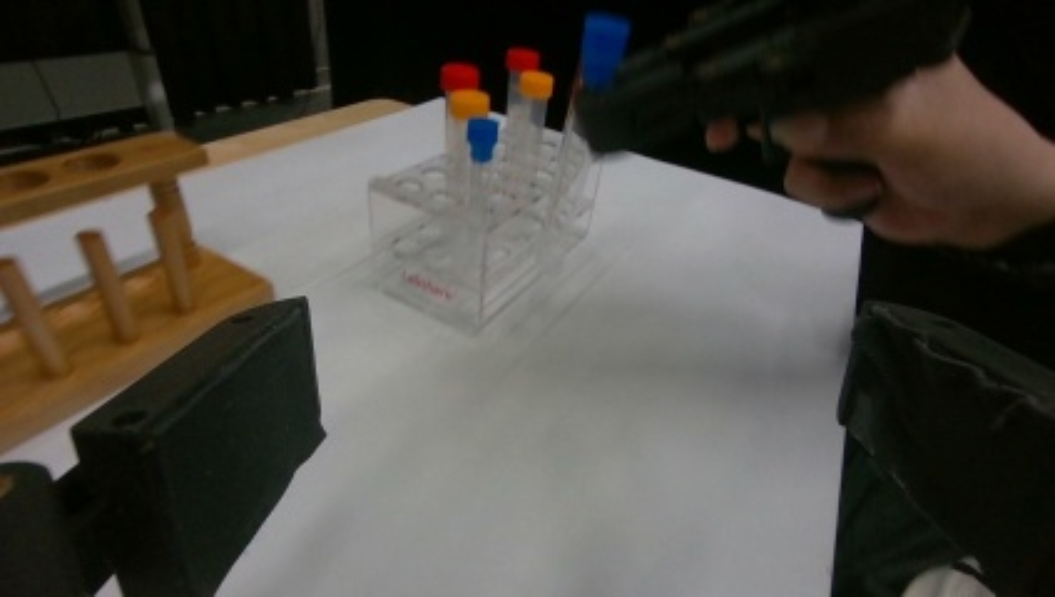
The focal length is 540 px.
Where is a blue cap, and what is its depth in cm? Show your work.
Location: (605, 31)
Opposite edges: (583, 50), (623, 50)
Size in pixels = 623 - 583 = 40 px
Physical size ≈ 1.4 cm
Depth = focal length × physical size / size in pixels = 540 × 1.4 / 40 = 18.9 cm
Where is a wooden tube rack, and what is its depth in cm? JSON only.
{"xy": [83, 342], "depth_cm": 25.5}
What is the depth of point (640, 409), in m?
0.281
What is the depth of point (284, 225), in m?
0.393
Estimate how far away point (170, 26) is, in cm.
191.9
